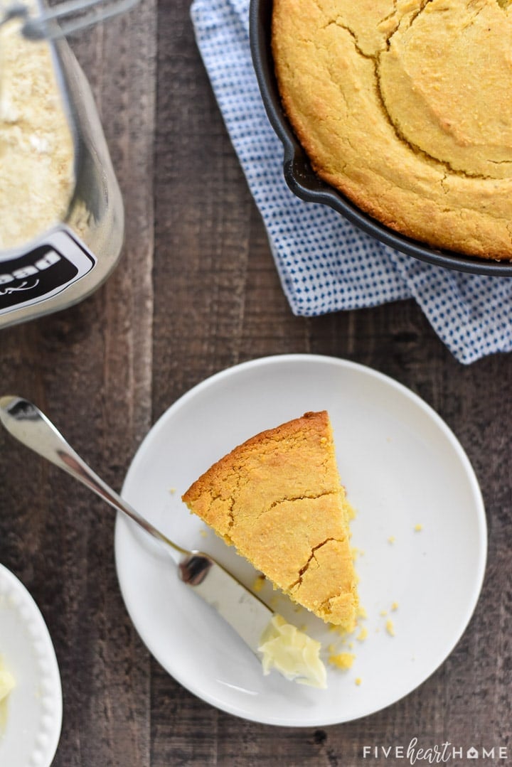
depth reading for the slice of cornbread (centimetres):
56
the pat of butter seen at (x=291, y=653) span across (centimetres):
3
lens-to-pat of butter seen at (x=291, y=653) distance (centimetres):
58
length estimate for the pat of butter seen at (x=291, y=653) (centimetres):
4
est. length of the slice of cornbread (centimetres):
11
